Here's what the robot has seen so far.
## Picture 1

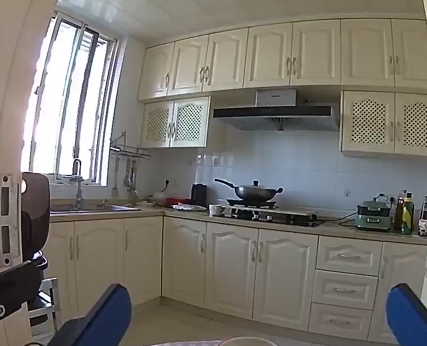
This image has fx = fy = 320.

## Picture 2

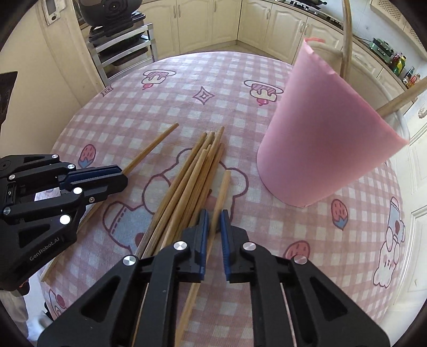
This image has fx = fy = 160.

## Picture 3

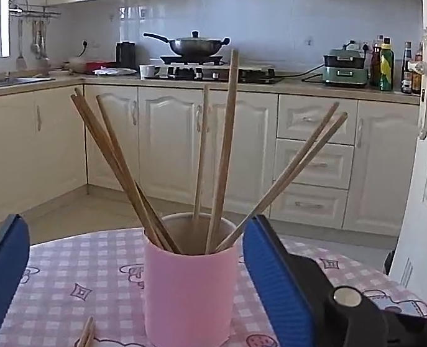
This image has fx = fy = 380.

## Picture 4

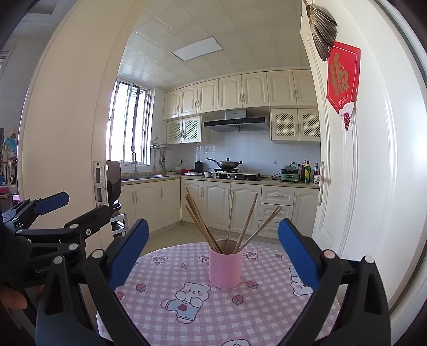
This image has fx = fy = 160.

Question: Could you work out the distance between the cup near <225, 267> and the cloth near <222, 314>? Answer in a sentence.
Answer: That's roughly 11 cm.

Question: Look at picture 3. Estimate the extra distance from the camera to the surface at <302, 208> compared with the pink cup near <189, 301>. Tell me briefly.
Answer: Roughly 168 cm.

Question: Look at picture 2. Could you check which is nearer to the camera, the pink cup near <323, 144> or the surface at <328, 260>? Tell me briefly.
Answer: The pink cup near <323, 144>, it seems.

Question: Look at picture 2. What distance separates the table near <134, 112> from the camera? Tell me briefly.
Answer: Approximately 17 cm.

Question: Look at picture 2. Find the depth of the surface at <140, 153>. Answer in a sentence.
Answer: It's 14 cm away.

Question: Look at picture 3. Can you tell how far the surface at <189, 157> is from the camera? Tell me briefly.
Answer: Maybe 212 cm.

